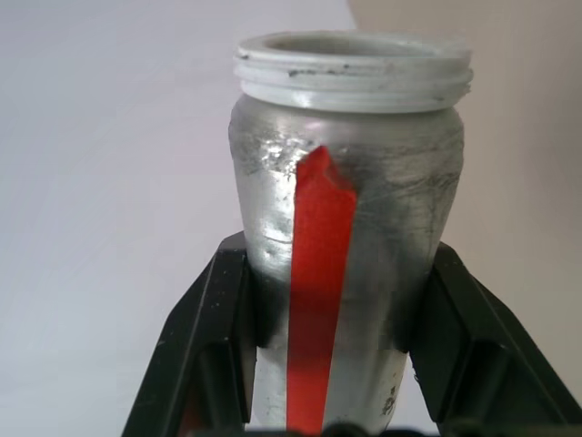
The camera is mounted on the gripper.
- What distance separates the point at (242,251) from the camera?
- 77 mm.
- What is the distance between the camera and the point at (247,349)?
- 70 mm.
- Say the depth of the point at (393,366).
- 82 mm.
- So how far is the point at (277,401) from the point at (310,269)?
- 47 mm.
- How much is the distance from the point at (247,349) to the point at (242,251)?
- 20 mm.
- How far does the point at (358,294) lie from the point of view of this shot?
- 64 mm.
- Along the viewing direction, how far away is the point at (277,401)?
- 89 mm.
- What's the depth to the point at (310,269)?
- 61 mm.
